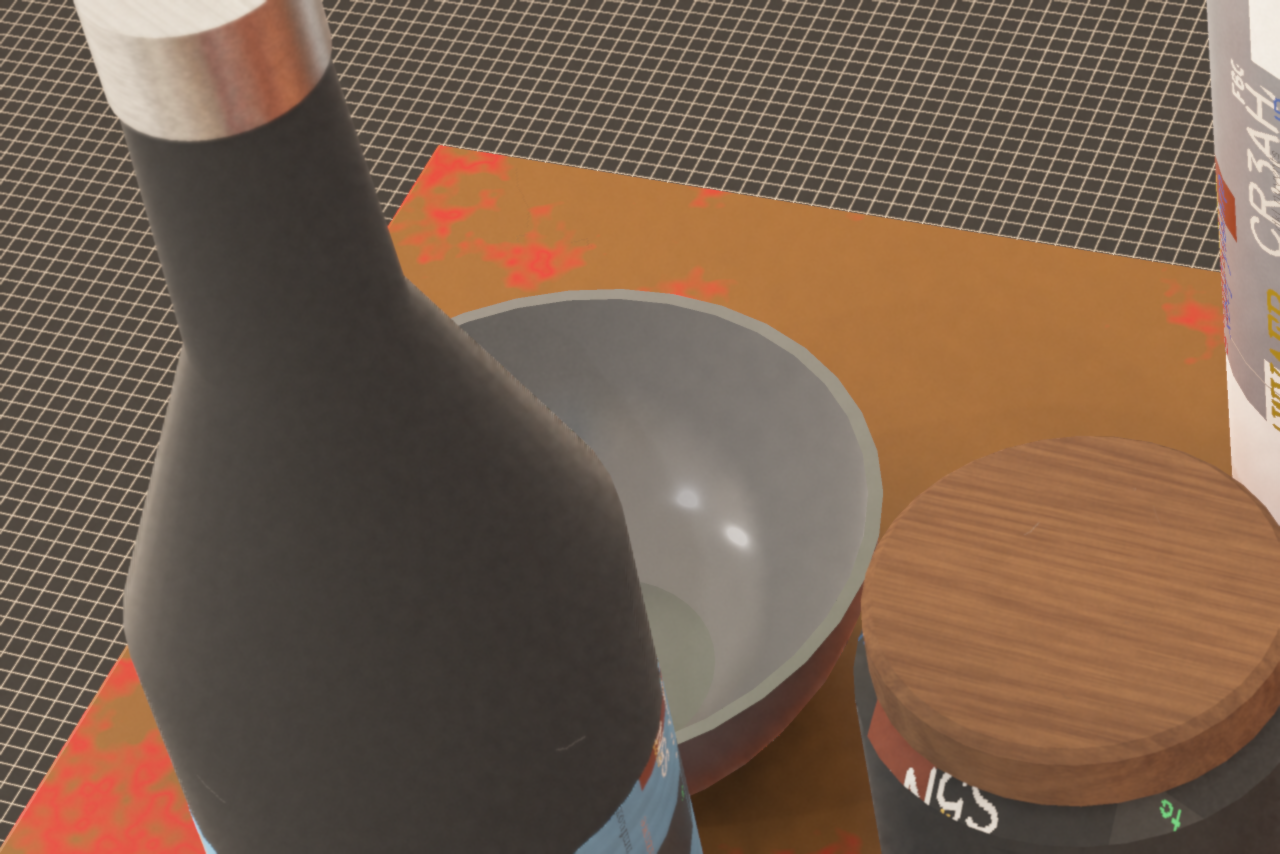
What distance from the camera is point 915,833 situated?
0.64 m

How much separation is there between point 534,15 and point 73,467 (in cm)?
42.5

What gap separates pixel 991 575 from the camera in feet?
2.07

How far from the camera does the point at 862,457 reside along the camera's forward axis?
0.72 m

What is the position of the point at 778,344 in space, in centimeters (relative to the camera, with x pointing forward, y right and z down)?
(74.9, 2.9, -1.7)

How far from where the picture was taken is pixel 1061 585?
627 mm

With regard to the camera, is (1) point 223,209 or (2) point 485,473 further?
(2) point 485,473

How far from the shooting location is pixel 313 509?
1.625ft

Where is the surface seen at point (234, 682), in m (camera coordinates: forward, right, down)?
(0.511, -0.057, 0.036)

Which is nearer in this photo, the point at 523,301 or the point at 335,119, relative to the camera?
the point at 335,119

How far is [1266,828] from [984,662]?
58 millimetres

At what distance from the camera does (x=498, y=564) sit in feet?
1.67

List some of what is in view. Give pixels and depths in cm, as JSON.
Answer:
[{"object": "jar", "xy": [1075, 658], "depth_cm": 61.5}]

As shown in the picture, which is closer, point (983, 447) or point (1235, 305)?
point (1235, 305)

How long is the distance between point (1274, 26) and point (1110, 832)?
14.9cm

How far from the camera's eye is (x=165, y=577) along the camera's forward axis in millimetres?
515

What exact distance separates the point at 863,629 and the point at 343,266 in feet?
0.59

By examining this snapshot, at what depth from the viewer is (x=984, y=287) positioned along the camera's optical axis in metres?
0.83
